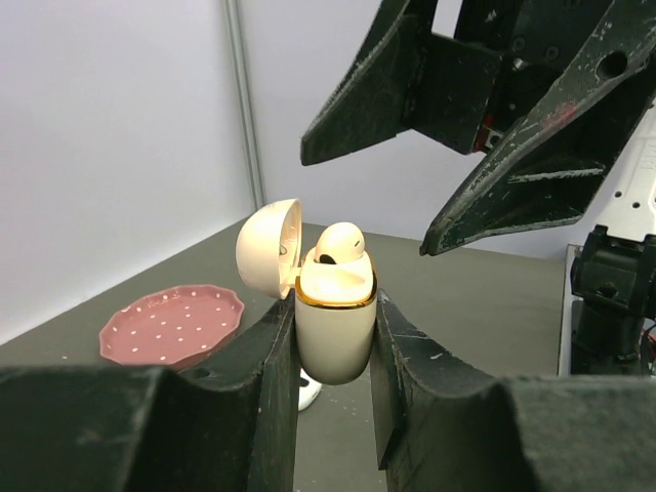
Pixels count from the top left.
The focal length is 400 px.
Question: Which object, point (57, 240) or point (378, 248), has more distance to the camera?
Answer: point (378, 248)

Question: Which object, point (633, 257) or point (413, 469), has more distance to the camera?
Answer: point (633, 257)

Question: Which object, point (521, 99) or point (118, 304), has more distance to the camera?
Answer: point (118, 304)

